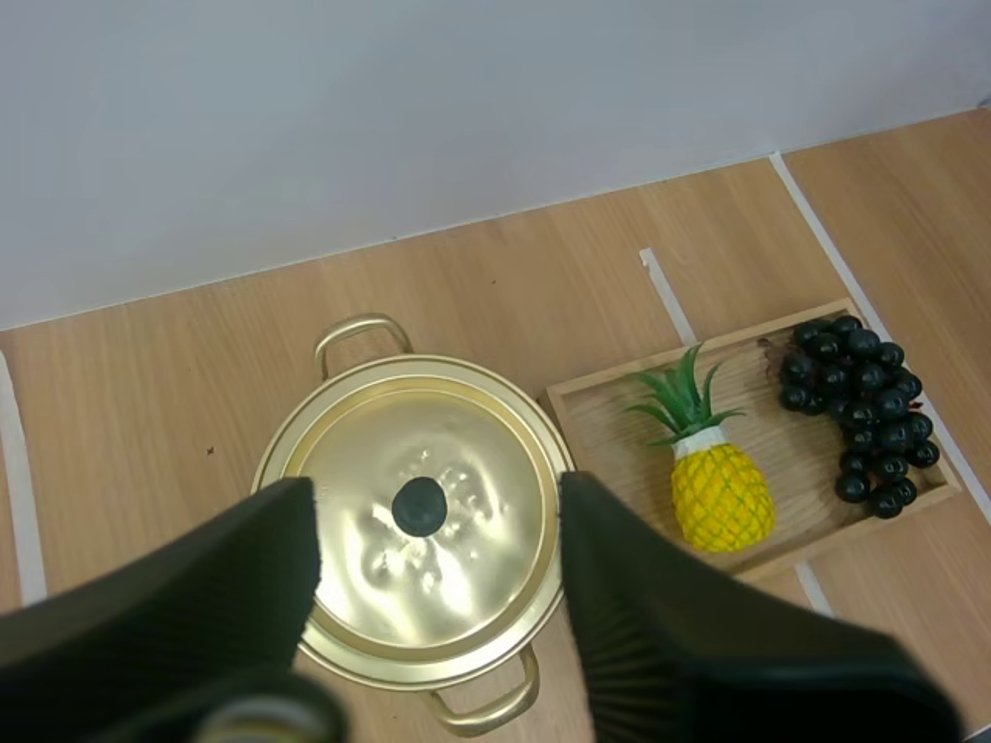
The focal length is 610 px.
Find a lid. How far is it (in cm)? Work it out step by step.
Pixel: (466, 449)
Edge pixels: (373, 688), (448, 357)
Size in pixels = sqrt((448 - 373)^2 + (688 - 357)^2) = 339 px
Real size: about 17.1 cm
Depth = focal length * real size / size in pixels = 610 * 17.1 / 339 = 30.8 cm
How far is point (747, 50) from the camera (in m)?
0.39
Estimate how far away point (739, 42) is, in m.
0.38
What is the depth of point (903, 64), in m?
0.48
